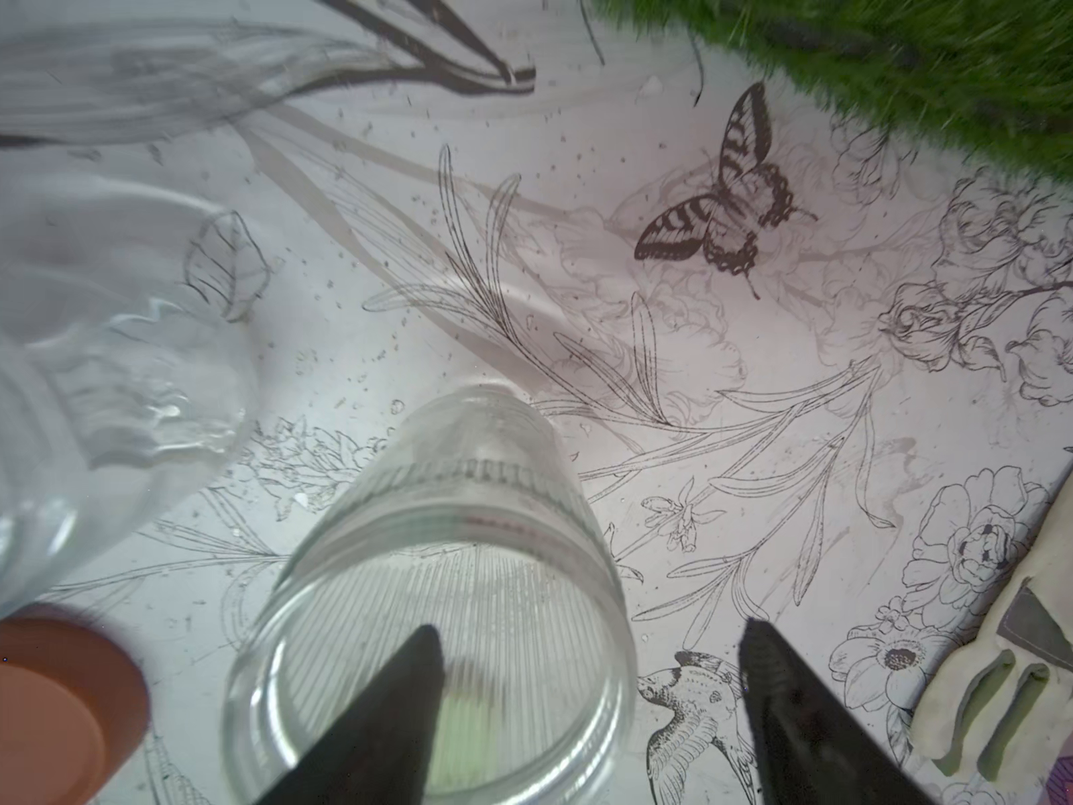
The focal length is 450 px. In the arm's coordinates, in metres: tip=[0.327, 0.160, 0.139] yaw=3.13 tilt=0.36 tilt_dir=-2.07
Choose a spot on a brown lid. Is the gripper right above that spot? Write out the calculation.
Brown lid: at (69, 725)
Spot straight below the gripper: (549, 464)
Offset right in the image: about -0.200 m
Offset up in the image: about -0.091 m
Image right, in the arm's axes = (cos(yaw), sin(yaw)) = (cos(3.13), sin(3.13)) = (-1.000, 0.012)
Image up, in the arm's axes = (-sin(yaw), cos(yaw)) = (-0.012, -1.000)
Move = offset right * image right + offset up * image up = -0.200 * (-1.000, 0.012) + (-0.091) * (-0.012, -1.000) = (0.201, 0.089) m
Target = tip + move = (0.327, 0.160) + (0.201, 0.089) = (0.528, 0.249) m
Distance to move = sqrt(0.201^2 + 0.089^2) = 0.220 m
Lined up (within 0.02 m)? 0.220 >= 0.02, so no
